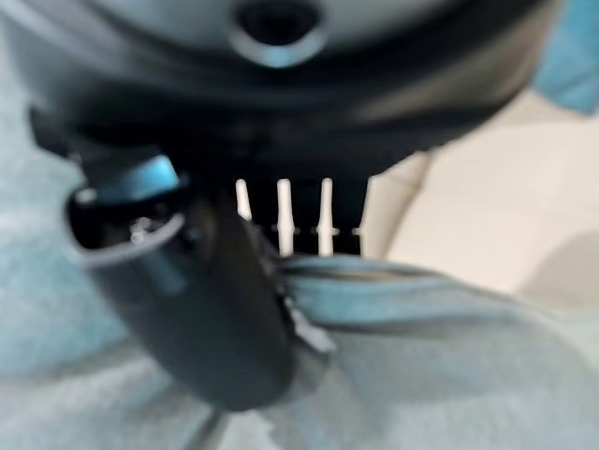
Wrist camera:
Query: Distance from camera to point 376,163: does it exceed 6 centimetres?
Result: yes
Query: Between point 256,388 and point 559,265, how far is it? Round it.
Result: 32 centimetres
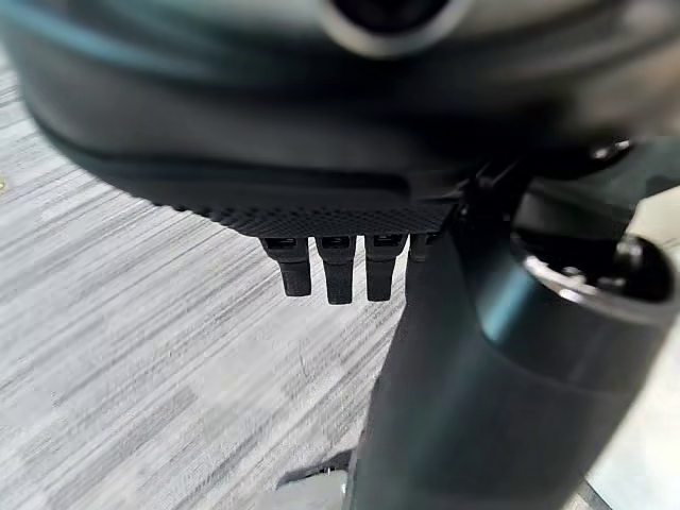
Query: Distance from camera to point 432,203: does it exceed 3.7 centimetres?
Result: yes
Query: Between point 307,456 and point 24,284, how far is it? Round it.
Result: 58 centimetres
